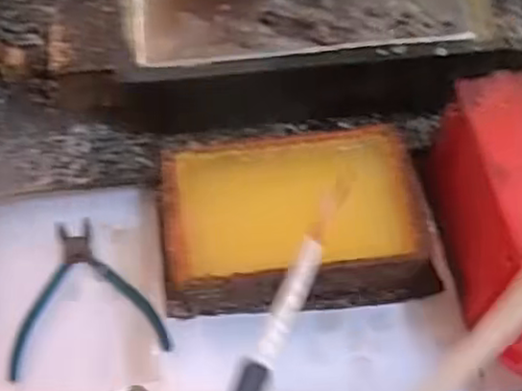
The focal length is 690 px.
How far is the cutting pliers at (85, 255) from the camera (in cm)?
58.2
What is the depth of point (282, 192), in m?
0.54
